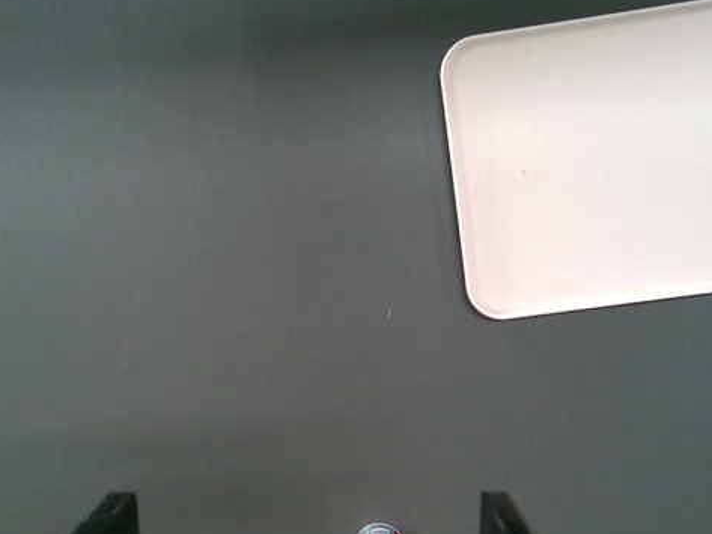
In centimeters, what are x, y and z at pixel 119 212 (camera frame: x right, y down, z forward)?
(-23.4, -5.3, 57.1)

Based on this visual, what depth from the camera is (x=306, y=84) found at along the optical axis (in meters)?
0.563

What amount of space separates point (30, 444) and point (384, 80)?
0.514 meters

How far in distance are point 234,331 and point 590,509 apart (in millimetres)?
398

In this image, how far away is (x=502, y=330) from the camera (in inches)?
22.29

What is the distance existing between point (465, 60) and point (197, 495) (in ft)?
1.656

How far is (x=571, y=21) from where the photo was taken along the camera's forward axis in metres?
0.554

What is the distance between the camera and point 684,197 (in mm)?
557

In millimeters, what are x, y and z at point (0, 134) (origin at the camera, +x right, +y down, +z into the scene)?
(-353, -132, 571)

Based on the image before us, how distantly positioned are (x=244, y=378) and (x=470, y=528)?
27.4 cm

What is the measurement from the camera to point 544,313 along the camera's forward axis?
0.563m

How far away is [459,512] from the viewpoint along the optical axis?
0.573 metres

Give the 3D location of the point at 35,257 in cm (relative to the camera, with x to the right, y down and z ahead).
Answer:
(-32.3, -0.9, 57.4)

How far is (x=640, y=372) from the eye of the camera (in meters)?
0.564

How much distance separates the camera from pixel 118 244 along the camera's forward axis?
572 mm

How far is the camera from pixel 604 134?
1.829 feet

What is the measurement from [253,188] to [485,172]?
0.731 feet

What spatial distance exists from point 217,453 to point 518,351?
12.54 inches
